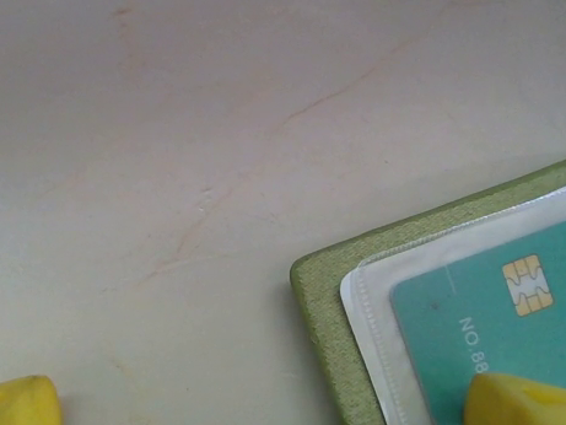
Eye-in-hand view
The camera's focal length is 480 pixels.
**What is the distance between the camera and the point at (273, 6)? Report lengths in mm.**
Roughly 114 mm

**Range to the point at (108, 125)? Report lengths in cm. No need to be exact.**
Roughly 11 cm

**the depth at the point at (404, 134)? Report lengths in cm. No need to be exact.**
Roughly 12 cm

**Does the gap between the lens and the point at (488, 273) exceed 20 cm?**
No

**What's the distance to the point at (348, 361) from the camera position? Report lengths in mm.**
Roughly 97 mm

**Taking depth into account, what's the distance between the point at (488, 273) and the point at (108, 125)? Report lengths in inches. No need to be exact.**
Roughly 3 in

